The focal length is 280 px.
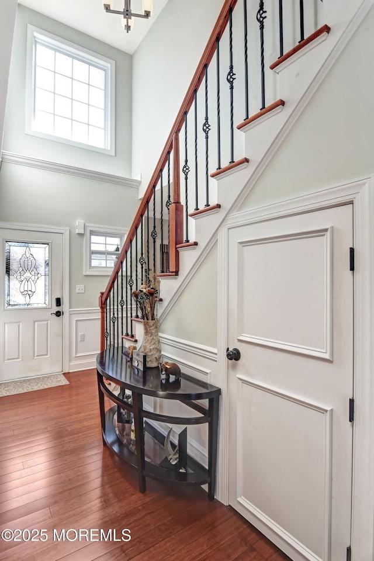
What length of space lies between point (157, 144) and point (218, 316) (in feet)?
11.6

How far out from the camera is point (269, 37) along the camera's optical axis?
237 cm

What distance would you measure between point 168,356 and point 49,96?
14.9 feet

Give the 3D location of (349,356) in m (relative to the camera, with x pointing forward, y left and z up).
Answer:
(1.09, -0.64, -0.30)

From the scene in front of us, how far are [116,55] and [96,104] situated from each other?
3.11 feet

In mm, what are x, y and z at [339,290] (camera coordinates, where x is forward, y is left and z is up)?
(1124, -618, -41)

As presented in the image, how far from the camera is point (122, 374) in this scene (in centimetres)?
193

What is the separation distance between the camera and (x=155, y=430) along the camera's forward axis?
238 centimetres

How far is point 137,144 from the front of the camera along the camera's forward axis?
15.9 ft

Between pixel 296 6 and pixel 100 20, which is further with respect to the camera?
pixel 100 20

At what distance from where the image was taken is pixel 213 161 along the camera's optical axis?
10.2 feet

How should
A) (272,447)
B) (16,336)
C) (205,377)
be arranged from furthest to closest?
(16,336)
(205,377)
(272,447)

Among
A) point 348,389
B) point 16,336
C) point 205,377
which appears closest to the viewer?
point 348,389

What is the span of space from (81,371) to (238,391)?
341cm

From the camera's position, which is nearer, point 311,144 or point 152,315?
point 311,144

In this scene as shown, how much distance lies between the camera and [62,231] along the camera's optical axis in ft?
13.7

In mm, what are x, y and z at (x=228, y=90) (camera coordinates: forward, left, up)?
(2871, -432, 1960)

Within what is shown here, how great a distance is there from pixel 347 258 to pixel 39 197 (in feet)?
13.6

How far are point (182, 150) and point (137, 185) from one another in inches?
60.5

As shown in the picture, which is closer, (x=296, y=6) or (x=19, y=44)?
(x=296, y=6)

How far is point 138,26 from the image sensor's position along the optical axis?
4438mm

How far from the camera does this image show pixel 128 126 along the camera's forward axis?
16.4 ft

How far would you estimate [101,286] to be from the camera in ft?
14.8
